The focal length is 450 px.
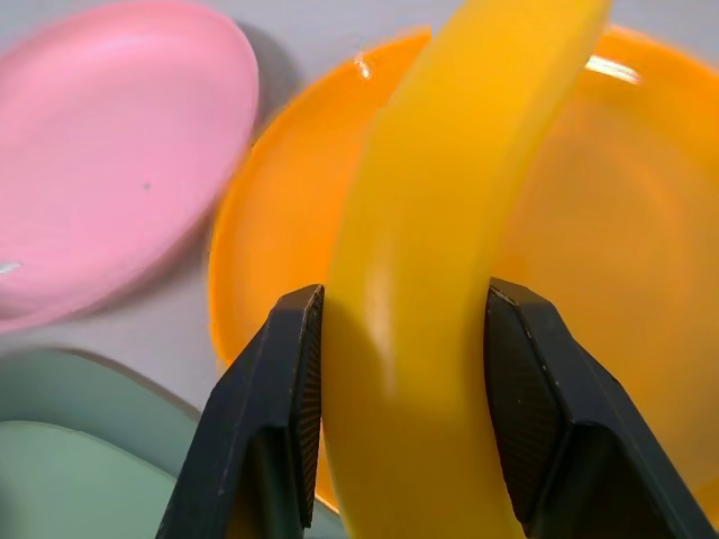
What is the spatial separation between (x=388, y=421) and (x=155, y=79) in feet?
0.82

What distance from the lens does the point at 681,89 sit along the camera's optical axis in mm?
171

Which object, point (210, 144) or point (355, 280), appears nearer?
point (355, 280)

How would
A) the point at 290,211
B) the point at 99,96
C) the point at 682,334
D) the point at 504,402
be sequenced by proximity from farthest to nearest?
1. the point at 99,96
2. the point at 290,211
3. the point at 682,334
4. the point at 504,402

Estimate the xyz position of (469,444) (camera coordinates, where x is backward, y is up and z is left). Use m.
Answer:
(-0.079, -0.031, -0.021)

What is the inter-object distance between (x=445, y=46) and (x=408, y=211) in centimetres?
3.9

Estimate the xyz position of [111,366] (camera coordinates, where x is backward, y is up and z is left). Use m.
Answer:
(-0.177, -0.039, 0.097)

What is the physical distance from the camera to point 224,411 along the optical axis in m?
0.06

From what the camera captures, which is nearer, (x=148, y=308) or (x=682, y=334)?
(x=682, y=334)

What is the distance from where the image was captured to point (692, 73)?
0.552 feet

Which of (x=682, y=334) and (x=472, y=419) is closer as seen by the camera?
(x=472, y=419)

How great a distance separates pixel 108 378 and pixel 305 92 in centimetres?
14.6

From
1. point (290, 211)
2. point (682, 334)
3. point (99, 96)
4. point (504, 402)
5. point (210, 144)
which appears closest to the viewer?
point (504, 402)

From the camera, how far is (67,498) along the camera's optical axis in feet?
0.51

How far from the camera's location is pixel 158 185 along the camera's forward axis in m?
0.21

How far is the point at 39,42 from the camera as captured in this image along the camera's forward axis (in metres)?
0.27

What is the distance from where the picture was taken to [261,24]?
0.834 feet

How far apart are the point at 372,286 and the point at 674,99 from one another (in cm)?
16.6

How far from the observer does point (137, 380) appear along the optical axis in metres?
0.17

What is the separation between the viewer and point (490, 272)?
8.6cm

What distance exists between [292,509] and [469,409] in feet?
0.12

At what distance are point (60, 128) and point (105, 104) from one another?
0.03 m

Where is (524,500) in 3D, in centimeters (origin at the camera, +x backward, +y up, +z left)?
(-6.9, -3.6, -2.7)
